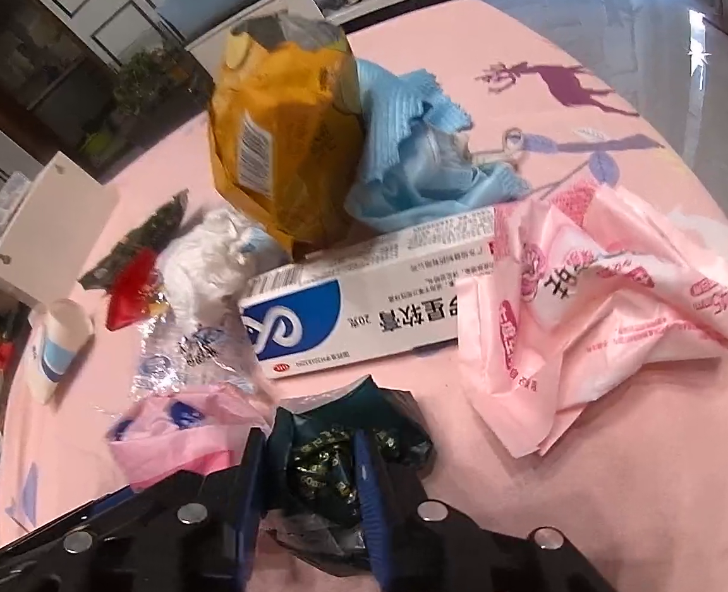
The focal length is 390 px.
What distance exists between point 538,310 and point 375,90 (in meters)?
0.139

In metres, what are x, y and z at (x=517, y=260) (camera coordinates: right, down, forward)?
(0.055, -0.013, 0.132)

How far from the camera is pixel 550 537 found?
65mm

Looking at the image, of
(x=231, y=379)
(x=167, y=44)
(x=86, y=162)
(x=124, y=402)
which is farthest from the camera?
(x=86, y=162)

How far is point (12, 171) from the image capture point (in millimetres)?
1877

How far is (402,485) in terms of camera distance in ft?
0.294

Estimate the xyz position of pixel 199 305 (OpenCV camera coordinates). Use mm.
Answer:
(-82, 4, 184)

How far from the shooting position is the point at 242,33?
15.6 centimetres

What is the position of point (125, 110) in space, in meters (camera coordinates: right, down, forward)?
(-1.220, -1.045, 1.631)

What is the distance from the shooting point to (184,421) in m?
0.126

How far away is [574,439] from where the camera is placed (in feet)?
0.427

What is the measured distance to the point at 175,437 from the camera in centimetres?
12.0

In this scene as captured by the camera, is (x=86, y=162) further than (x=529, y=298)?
Yes

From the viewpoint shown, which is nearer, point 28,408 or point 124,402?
point 124,402

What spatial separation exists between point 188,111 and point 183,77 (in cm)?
27.9

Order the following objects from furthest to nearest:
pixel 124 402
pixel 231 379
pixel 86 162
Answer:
pixel 86 162, pixel 124 402, pixel 231 379

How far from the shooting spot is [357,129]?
182mm

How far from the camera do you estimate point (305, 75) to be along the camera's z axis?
134 millimetres

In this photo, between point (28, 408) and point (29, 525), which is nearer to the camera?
point (29, 525)

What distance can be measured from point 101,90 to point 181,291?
3881 millimetres

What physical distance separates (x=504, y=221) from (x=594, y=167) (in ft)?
0.360
